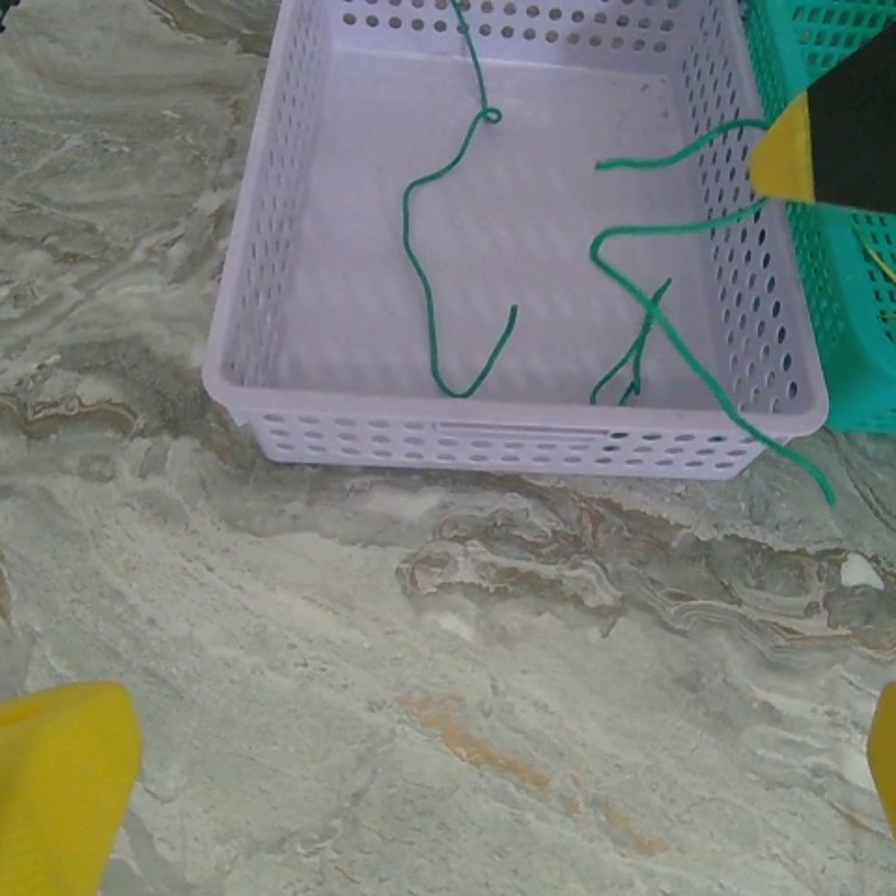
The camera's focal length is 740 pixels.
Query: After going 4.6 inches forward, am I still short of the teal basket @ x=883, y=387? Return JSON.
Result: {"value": true}
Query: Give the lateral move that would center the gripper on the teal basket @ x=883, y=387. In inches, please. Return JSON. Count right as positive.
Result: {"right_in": 6.5}
